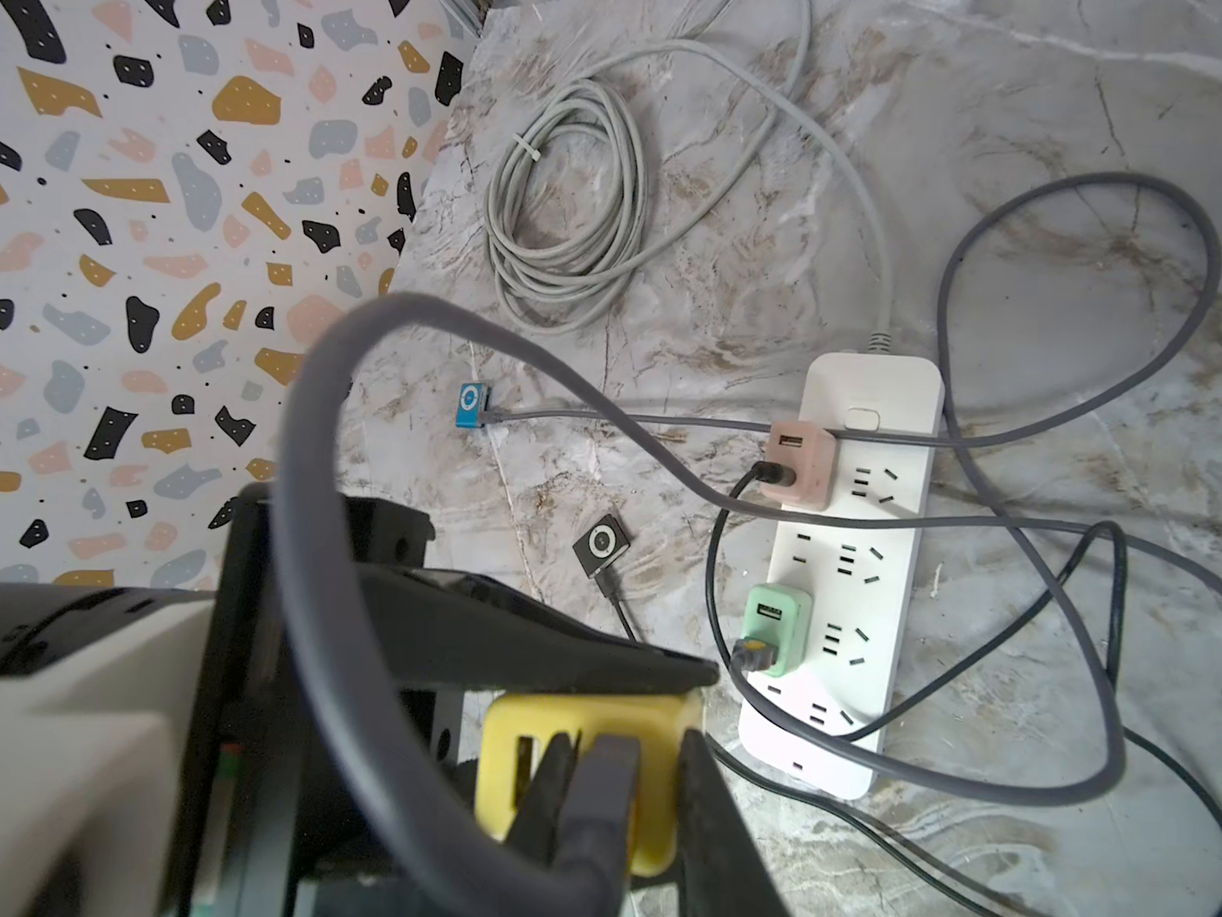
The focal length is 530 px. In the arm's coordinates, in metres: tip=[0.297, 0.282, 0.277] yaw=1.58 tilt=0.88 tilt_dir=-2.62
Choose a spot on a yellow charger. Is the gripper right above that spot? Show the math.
Yellow charger: at (578, 718)
Spot straight below the gripper: (848, 666)
Offset right in the image ~ -0.009 m
Offset up in the image ~ 0.006 m (measured parallel to the ground, though from here the point appears below the landing spot)
Image right, in the arm's axes = (cos(yaw), sin(yaw)) = (cos(1.58), sin(1.58)) = (-0.009, 1.000)
Image up, in the arm's axes = (-sin(yaw), cos(yaw)) = (-1.000, -0.009)
Move = offset right * image right + offset up * image up = -0.009 * (-0.009, 1.000) + 0.006 * (-1.000, -0.009) = (-0.006, -0.009) m
New position = tip + move = (0.297, 0.282) + (-0.006, -0.009) = (0.291, 0.273) m
Length of the move = sqrt((-0.006)**2 + (-0.009)**2) = 0.011 m
Lined up (within 0.02 m)? 0.011 < 0.02, so yes
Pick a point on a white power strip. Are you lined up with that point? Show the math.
White power strip: at (853, 578)
Spot straight below the gripper: (848, 666)
Offset right in the image ~ 0.007 m
Offset up in the image ~ 0.043 m
Image right, in the arm's axes = (cos(yaw), sin(yaw)) = (cos(1.58), sin(1.58)) = (-0.009, 1.000)
Image up, in the arm's axes = (-sin(yaw), cos(yaw)) = (-1.000, -0.009)
Move = offset right * image right + offset up * image up = 0.007 * (-0.009, 1.000) + 0.043 * (-1.000, -0.009) = (-0.043, 0.007) m
New position = tip + move = (0.297, 0.282) + (-0.043, 0.007) = (0.254, 0.289) m
Length of the move = sqrt((-0.043)**2 + 0.007**2) = 0.044 m
Lined up (within 0.02 m)? 0.044 >= 0.02, so no
